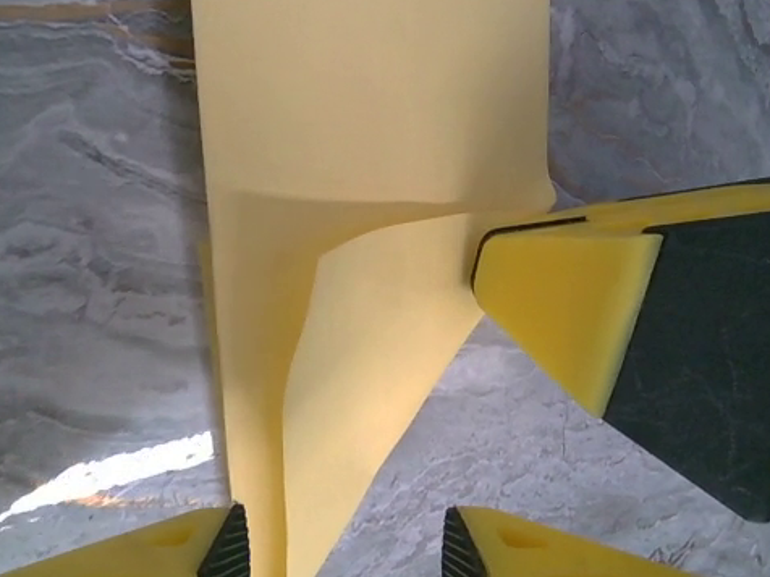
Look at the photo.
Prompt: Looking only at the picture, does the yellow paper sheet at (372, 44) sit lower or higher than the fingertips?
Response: higher

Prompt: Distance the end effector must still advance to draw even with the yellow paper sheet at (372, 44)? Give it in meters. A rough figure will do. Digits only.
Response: 0.07

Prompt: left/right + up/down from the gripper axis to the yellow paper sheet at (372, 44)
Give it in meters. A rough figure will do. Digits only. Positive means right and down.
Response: [0.01, -0.06]

